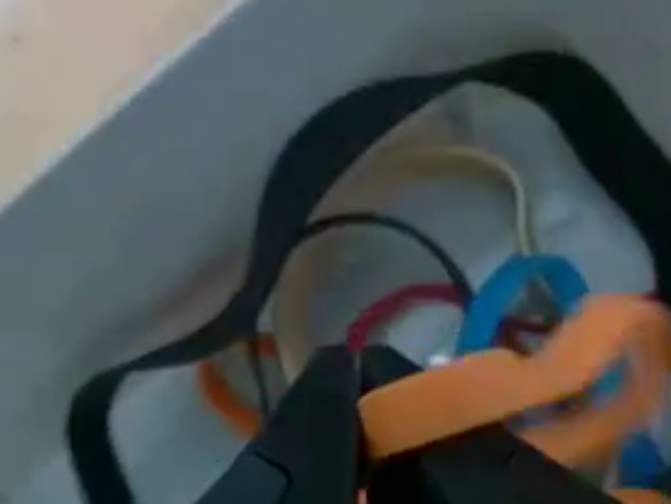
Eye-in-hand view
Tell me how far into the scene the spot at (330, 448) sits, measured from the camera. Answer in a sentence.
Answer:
In this image, the depth of the spot at (330, 448) is roughly 0.075 m.
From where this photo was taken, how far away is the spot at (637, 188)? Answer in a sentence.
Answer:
The distance from the camera to the spot at (637, 188) is 0.167 m.
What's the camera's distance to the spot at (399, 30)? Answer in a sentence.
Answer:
The camera is separated from the spot at (399, 30) by 0.143 m.
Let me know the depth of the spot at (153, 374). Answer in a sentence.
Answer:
The depth at the spot at (153, 374) is 0.185 m.
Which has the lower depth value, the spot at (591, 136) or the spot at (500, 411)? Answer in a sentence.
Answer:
Looking at the spot at (591, 136) and the spot at (500, 411), the camera sits closer to the spot at (500, 411).
